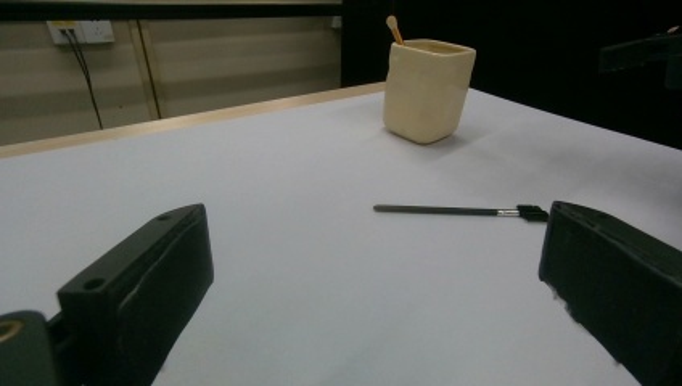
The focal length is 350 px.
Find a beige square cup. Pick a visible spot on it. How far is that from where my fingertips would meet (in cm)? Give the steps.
Where the fingertips would meet: pixel (373, 213), depth: about 11.2 cm
Beige square cup: pixel (430, 63), depth: about 38.3 cm
Forward = object depth - fingertip depth = 38.3 - 11.2 = 27.1 cm
Right of the fingertips: about 8.9 cm
Down from the fingertips: about -14.9 cm
Distance = sqrt(forward^2 + right^2 + down^2) = sqrt(27.1^2 + 8.9^2 + (-14.9)^2) = 32.2 cm
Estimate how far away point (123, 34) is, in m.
1.222
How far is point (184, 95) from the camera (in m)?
1.454
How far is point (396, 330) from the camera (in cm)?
20.9
